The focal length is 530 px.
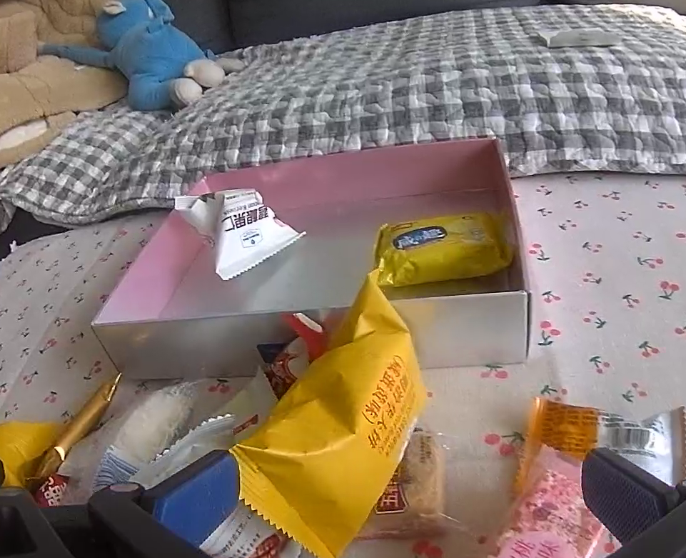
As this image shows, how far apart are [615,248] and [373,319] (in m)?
0.202

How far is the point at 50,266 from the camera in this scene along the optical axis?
50.9 centimetres

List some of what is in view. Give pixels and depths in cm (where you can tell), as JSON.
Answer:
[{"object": "pink-lined silver box", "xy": [472, 330], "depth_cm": 25.1}, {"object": "checked blanket", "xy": [486, 79], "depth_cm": 43.9}, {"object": "orange-and-clear packet", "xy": [600, 431]}, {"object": "big yellow bag", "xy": [343, 422], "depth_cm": 17.5}, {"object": "white packet", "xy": [244, 233], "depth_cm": 37.0}, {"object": "pink packet", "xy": [540, 523], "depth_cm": 16.2}]

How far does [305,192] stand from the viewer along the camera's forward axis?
0.441 m

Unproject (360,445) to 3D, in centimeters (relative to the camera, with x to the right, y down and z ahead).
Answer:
(0.5, 5.6, 17.3)

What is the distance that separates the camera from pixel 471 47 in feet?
1.766

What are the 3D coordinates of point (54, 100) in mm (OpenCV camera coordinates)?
(-487, -304, 761)

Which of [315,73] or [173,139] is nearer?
[173,139]

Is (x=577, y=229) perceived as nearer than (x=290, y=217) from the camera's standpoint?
Yes

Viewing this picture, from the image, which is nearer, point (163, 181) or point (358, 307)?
point (358, 307)

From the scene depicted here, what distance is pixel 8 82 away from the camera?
2.433ft

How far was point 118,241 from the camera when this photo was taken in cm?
50.5

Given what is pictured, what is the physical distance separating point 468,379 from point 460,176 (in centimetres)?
20.1

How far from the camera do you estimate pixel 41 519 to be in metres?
0.071

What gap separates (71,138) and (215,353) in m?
0.533

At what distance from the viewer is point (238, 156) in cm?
49.8

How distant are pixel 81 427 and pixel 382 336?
0.607 ft

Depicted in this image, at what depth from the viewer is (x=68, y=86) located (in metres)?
0.792
